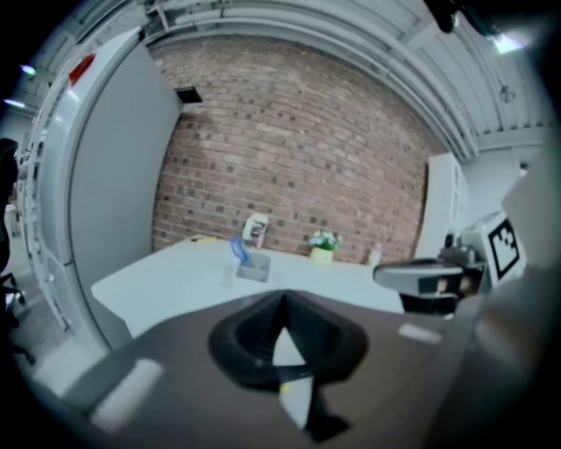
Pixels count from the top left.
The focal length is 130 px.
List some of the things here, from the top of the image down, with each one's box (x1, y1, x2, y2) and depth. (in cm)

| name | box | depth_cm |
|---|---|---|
| potted flower plant | [309, 230, 342, 264] | 68.5 |
| white bottle | [369, 243, 382, 267] | 78.4 |

